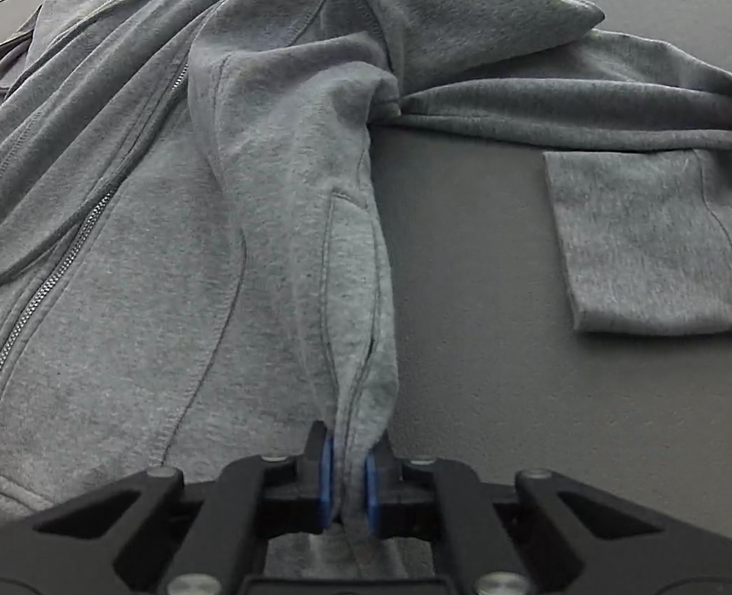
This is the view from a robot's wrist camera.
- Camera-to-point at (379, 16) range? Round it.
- 24 cm
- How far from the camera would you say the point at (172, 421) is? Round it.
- 16 cm
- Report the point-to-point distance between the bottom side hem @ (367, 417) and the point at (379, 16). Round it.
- 21 cm
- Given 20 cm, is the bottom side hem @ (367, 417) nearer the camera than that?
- Yes
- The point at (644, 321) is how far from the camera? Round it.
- 17 cm
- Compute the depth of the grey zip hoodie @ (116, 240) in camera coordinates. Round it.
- 22 cm
